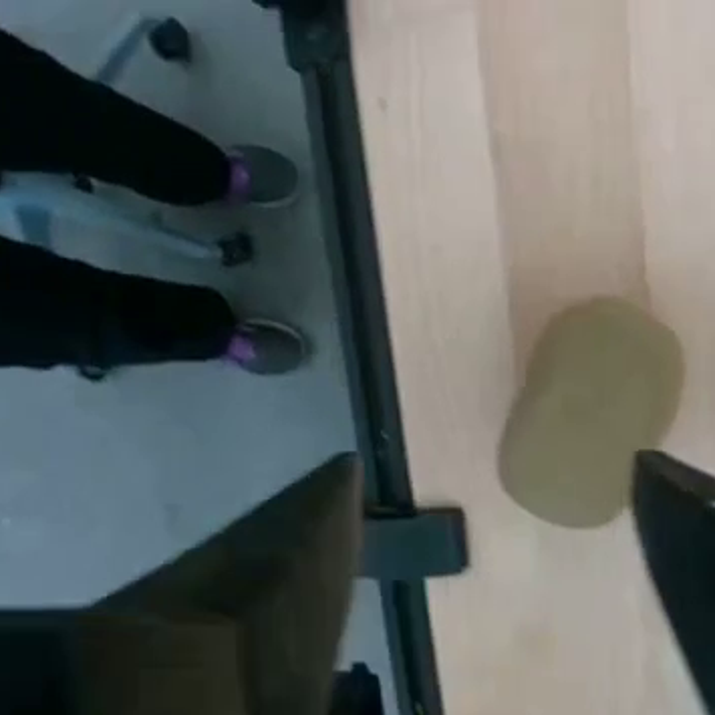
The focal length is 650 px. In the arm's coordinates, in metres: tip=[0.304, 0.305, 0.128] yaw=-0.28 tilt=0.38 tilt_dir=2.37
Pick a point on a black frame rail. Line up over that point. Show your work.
Black frame rail: at (371, 403)
Spot straight below the gripper: (565, 379)
Error right in the picture ≈ -0.080 m
Error up in the picture ≈ -0.023 m
Picture right, in the arm's axes = (cos(yaw), sin(yaw)) = (cos(-0.28), sin(-0.28)) = (0.961, -0.276)
Picture up, in the arm's axes = (-sin(yaw), cos(yaw)) = (0.276, 0.961)
Move = error right × picture right + error up × picture up = -0.080 × (0.961, -0.276) + (-0.023) × (0.276, 0.961) = (-0.083, 0.000) m
Target = tip + move = (0.304, 0.305) + (-0.083, 0.000) = (0.221, 0.305) m
Distance to move = √((-0.083)² + 0.000²) = 0.083 m
Lined up before the move (within 0.02 m)? 0.083 ≥ 0.02, so no
